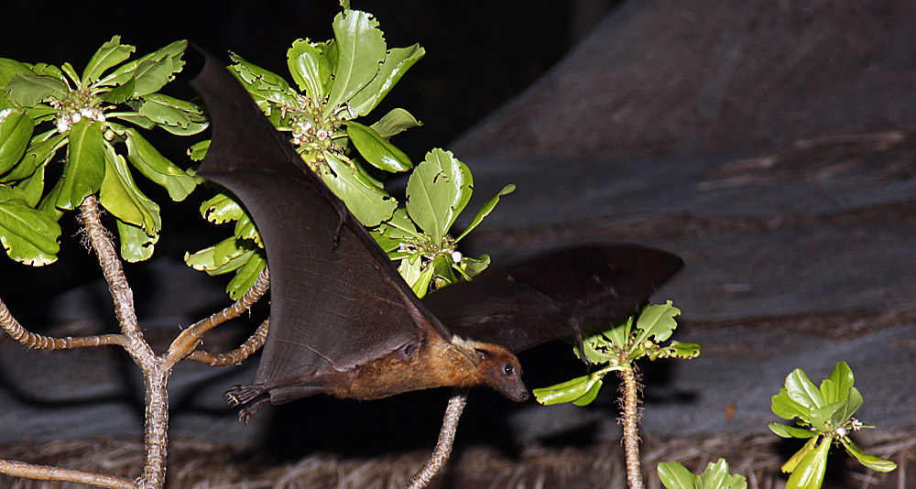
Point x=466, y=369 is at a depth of 1.137 m.
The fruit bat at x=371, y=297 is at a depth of 1.168 m.
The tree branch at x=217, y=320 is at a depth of 1.287 m.
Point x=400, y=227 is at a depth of 1.299 m.
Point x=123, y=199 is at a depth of 1.223 m.
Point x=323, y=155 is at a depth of 1.233 m.
